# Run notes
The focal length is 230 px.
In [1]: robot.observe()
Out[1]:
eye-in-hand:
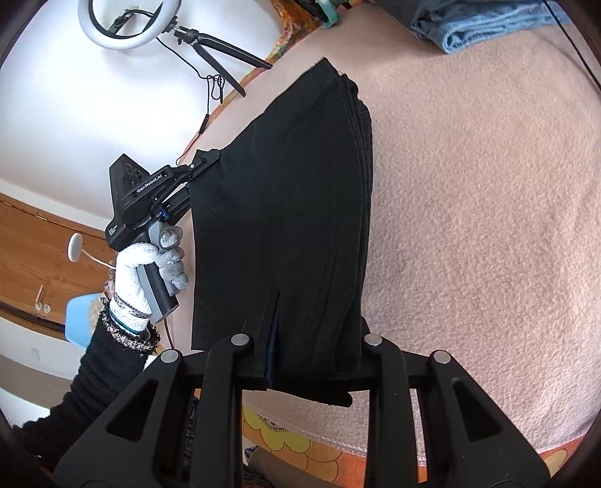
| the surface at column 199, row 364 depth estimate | 66 millimetres. |
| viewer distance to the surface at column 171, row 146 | 647 millimetres. |
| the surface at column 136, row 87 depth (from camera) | 383 millimetres. |
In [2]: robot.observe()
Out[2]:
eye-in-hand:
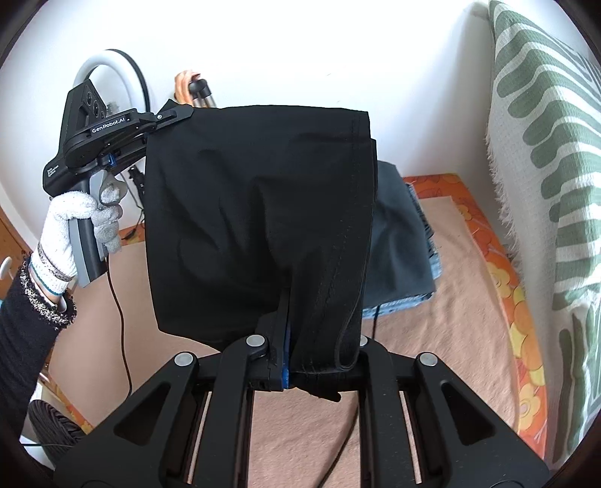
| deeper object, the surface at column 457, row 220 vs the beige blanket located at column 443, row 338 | The surface at column 457, row 220. |
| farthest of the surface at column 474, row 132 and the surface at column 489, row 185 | The surface at column 489, row 185. |
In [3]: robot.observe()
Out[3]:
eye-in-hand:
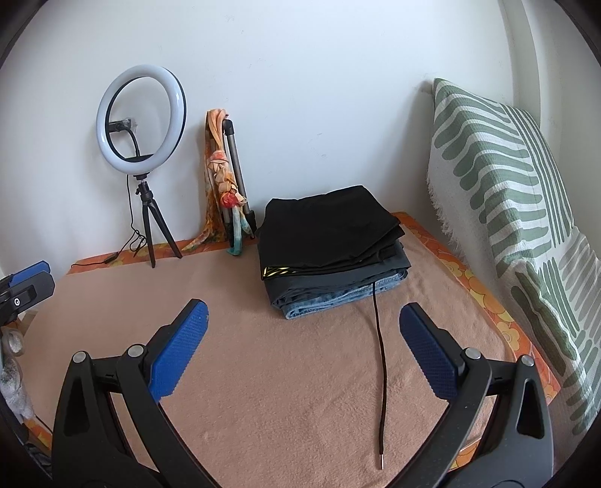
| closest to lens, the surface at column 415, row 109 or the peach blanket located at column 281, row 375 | The peach blanket located at column 281, row 375. |
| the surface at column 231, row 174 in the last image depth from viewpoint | 465 millimetres. |
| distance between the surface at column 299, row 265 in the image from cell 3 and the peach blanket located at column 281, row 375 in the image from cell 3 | 176 millimetres. |
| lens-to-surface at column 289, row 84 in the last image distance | 468 millimetres. |
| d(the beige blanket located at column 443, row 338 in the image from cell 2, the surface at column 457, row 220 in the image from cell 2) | 219 millimetres. |
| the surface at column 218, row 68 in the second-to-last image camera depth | 324 millimetres. |
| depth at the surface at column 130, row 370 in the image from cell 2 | 281 millimetres. |
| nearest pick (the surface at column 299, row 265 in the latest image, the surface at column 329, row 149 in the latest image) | The surface at column 299, row 265 in the latest image. |
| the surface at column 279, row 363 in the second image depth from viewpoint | 69 millimetres. |
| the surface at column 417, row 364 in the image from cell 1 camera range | 65 millimetres. |
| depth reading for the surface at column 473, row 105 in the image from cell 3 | 388 millimetres. |
